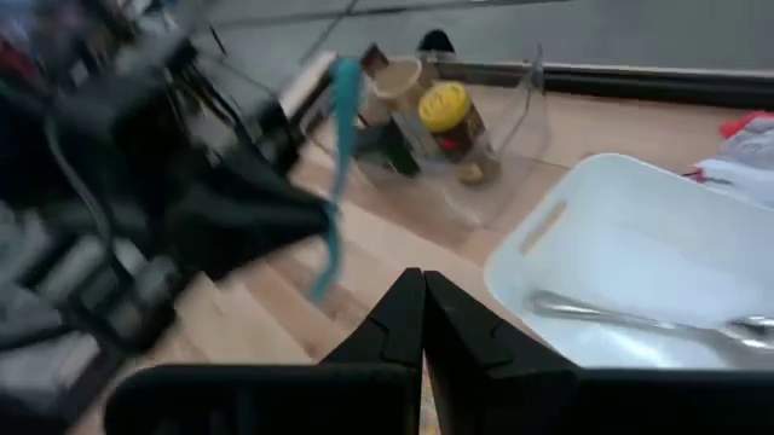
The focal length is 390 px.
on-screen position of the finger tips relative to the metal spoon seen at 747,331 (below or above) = above
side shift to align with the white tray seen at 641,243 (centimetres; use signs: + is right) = 19.5
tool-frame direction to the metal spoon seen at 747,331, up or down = down
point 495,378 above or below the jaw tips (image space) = below
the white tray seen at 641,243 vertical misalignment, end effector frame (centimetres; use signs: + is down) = 7.3
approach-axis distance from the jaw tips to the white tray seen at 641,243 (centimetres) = 19.4
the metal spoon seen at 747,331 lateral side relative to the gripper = right
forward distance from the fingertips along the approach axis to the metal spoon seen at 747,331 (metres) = 0.110
